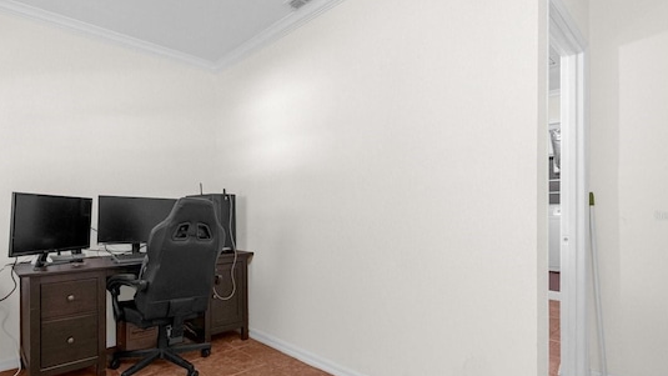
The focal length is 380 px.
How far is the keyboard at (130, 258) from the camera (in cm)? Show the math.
Endpoints: (112, 258), (144, 258)
True size ≈ 25.3 cm
Size in pixels = 144 - 112 = 32 px
Distance from the camera = focal length * true size / size in pixels = 380 * 25.3 / 32 = 300.4 cm
